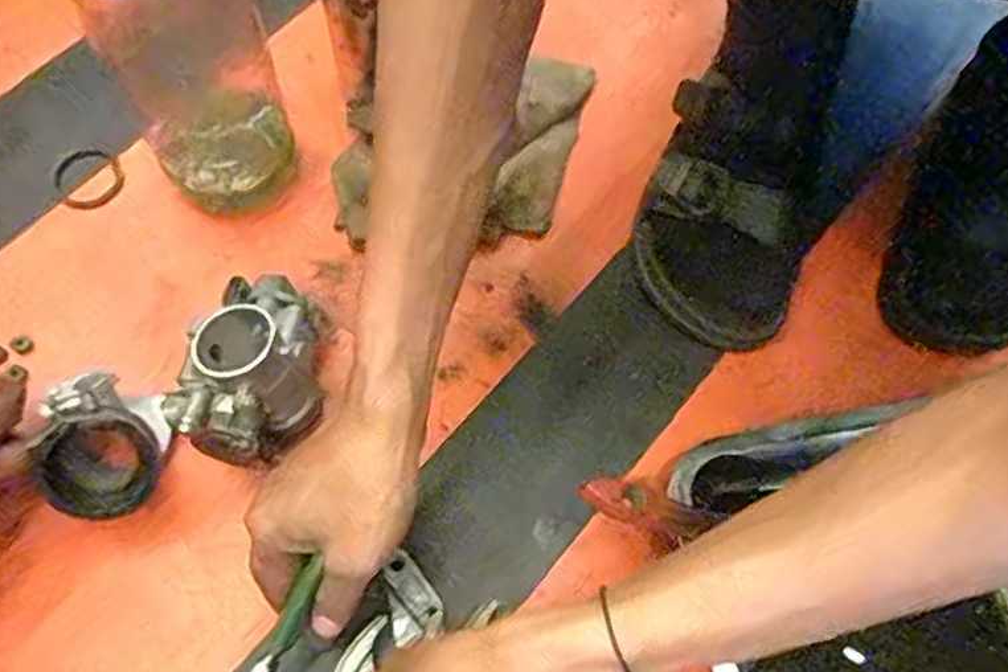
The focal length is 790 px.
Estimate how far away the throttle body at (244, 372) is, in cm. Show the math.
Edges: (242, 278), (242, 468)
Real size ≈ 10.7 cm
Apparent size = 468 - 278 = 190 px
Distance from the camera = focal length × real size / apparent size = 790 × 10.7 / 190 = 44.5 cm
